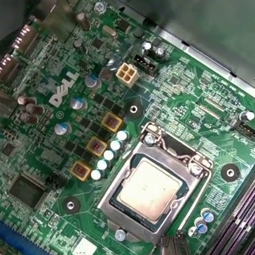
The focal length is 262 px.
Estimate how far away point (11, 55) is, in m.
0.171
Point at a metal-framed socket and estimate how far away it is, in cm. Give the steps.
Pixel: (117, 213)
Endpoints: (125, 233), (183, 142)
Apparent size = √((183 − 125)² + (233 − 142)²) = 108 px
Actual size ≈ 7.0 cm
Depth = focal length × actual size / apparent size = 262 × 7.0 / 108 = 17.0 cm
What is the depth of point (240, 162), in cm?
17.1
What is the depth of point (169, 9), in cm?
15.0
